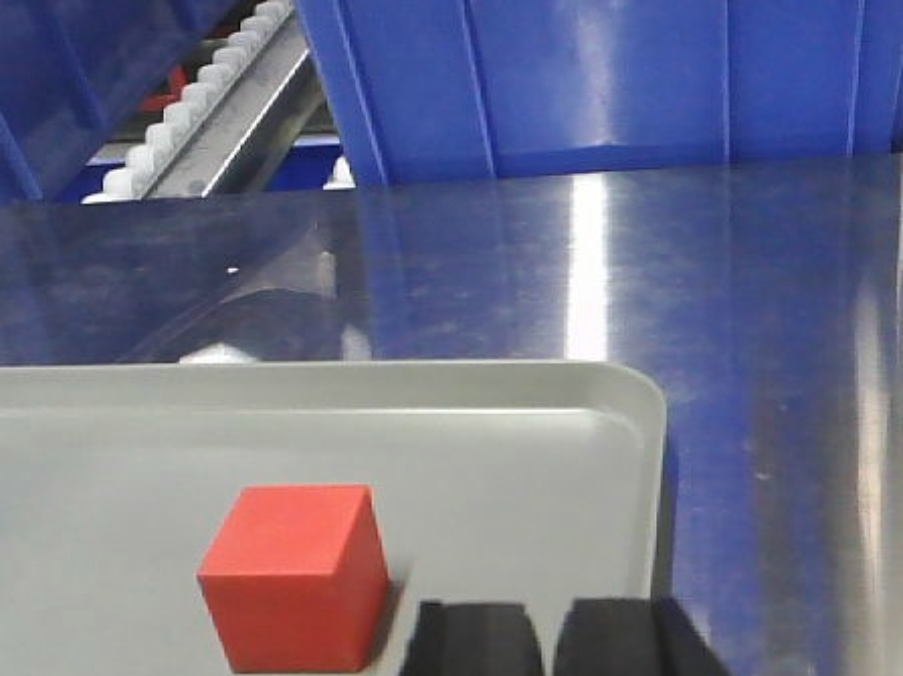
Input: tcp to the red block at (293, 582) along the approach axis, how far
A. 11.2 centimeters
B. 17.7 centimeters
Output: A
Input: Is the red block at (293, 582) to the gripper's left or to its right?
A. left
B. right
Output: A
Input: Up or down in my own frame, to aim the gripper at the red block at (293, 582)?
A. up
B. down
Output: B
